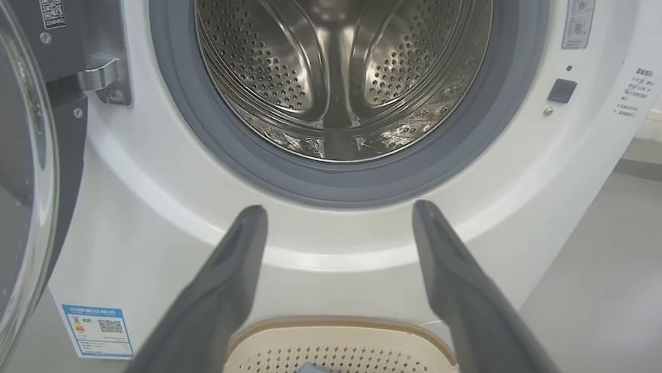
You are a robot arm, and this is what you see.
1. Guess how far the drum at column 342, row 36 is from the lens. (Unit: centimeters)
63.4
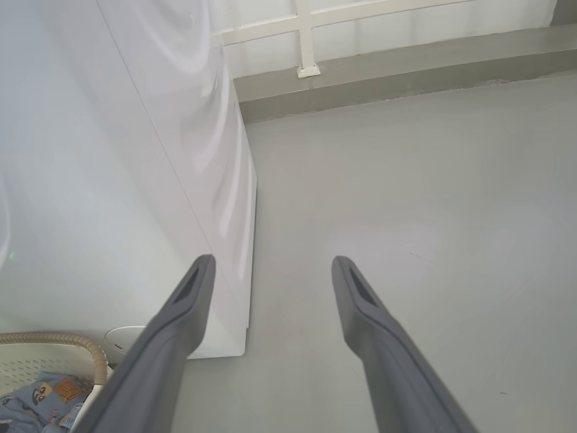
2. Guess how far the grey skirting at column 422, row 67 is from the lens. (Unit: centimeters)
94.4
